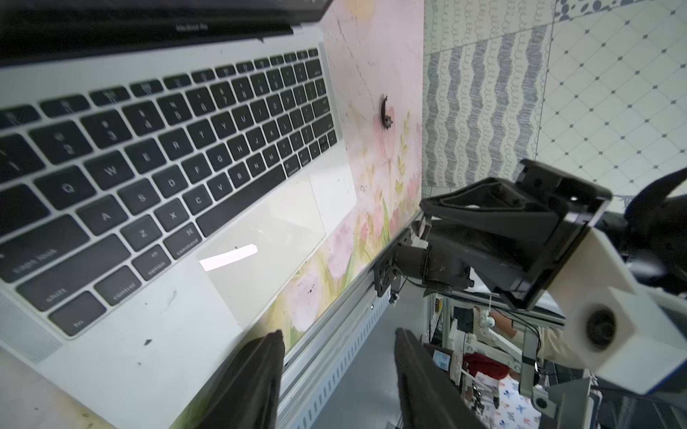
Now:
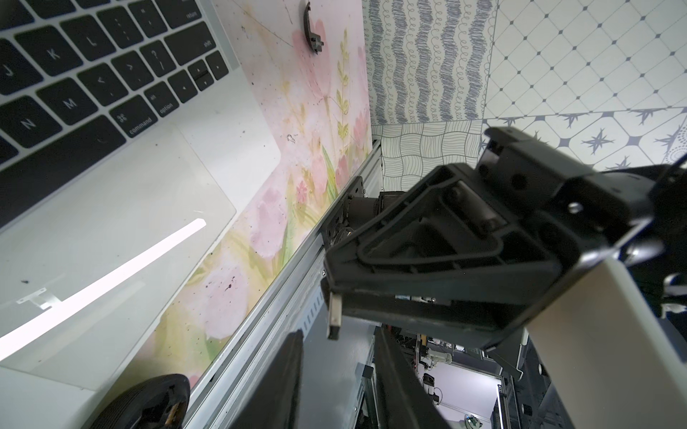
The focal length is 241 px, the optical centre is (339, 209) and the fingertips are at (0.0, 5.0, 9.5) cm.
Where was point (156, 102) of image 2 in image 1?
[302, 159]
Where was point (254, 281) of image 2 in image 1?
[324, 294]
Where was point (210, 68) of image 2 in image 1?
[328, 140]
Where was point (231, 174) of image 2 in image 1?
[327, 208]
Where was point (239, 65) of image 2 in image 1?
[343, 138]
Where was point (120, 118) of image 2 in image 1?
[286, 166]
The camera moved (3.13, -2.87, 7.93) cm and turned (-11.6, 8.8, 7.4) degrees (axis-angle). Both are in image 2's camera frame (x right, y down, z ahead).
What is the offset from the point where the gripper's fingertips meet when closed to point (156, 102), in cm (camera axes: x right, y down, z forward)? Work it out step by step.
In image 1: (302, 159)
Lens distortion: small
Corrected for the turn = (302, 159) rotated by (11.6, -8.8, -7.4) degrees = (249, 110)
Parallax in x = 249 - 156 = 93 px
Pixels from centre = 249 - 339 = -90 px
Depth = (focal length × move right - pixels from centre × move ahead) / parallax = (241 × 3.13 - (-90) × 7.93) / 93 = (754.33 - (-713.7)) / 93 = 1468.03 / 93 = 15.8 cm
Right of the camera ≈ -11.9 cm
Down from the camera ≈ -6.5 cm
Offset = (right, down, depth) - fingertips = (-11.9, -6.5, 15.8) - (0.0, 5.0, 9.5) = (-11.9, -11.5, 6.3) cm
Between the fingers? no
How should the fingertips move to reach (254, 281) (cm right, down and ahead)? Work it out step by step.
In image 1: (324, 294)
Lens distortion: small
Corrected for the turn = (324, 294) rotated by (11.6, -8.8, -7.4) degrees = (296, 247)
Parallax in x = 296 - 254 = 42 px
Pixels from centre = 296 - 339 = -43 px
Depth = (focal length × move right - pixels from centre × move ahead) / parallax = (241 × 3.13 - (-43) × 7.93) / 42 = (754.33 - (-340.99)) / 42 = 1095.32 / 42 = 26.1 cm
Right of the camera ≈ -9.2 cm
Down from the camera ≈ 7.4 cm
Offset = (right, down, depth) - fingertips = (-9.2, 7.4, 26.1) - (0.0, 5.0, 9.5) = (-9.2, 2.4, 16.6) cm
Between the fingers? no
